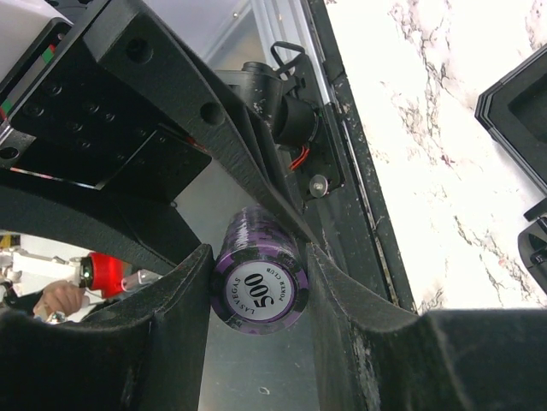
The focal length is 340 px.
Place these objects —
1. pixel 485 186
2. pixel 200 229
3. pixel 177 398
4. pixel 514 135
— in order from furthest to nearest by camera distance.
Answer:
pixel 200 229, pixel 485 186, pixel 514 135, pixel 177 398

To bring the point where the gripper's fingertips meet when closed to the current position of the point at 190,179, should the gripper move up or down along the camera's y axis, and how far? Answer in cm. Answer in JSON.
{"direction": "up", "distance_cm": 3.6}

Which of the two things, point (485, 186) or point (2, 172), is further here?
point (485, 186)

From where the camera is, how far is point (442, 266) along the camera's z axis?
0.330 metres

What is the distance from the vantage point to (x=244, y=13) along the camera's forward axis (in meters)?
0.577

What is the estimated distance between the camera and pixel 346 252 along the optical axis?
415 millimetres

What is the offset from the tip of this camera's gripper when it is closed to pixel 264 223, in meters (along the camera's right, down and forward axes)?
(0.000, -0.013, 0.005)

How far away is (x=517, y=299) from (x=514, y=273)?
22mm

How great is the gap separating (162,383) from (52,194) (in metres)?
0.089

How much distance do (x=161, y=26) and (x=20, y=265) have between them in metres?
1.127

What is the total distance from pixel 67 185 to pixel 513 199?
12.87 inches

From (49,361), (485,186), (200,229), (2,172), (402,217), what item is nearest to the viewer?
(49,361)

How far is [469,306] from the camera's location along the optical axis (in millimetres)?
311

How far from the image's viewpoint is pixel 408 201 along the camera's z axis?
1.171 feet

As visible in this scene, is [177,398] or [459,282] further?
[459,282]

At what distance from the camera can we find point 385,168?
1.236 feet

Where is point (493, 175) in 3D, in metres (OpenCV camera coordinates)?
(0.195, -0.029, 0.297)

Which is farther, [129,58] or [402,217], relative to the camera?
[402,217]

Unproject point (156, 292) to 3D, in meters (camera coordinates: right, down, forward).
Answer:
(-0.033, 0.023, 0.091)

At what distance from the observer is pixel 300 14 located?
481 mm

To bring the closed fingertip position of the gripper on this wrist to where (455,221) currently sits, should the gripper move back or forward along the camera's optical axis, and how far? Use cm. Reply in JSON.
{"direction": "forward", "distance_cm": 17.2}

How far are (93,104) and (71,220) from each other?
0.046 metres

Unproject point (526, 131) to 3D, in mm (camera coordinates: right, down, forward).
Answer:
(176, -54, 232)

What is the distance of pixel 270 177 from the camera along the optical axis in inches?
6.79

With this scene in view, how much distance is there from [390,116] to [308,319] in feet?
0.921

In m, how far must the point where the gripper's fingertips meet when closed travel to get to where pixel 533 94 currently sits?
0.234

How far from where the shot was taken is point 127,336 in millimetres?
63
